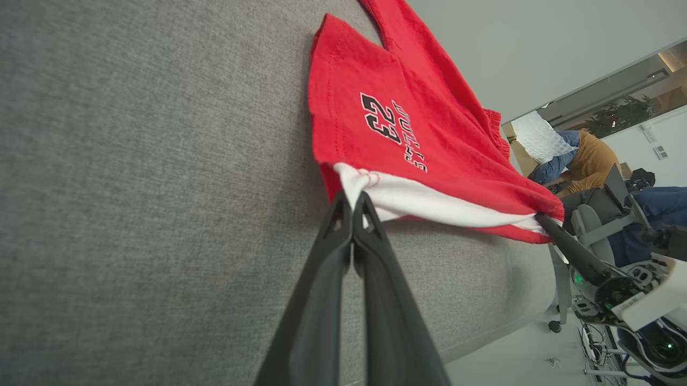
The real-world distance between the point at 83,279 and the point at 167,323 is approximately 1.0 in.
The point at 83,279 lies at roughly 2.8 in from the camera.
From the viewpoint of this photo, the point at 240,206 is 4.1 in away.
The distance from the camera to the point at 610,209 is 49.0 in.
In the comparison between the point at 218,59 and the point at 167,323, the closer to the camera is the point at 167,323.
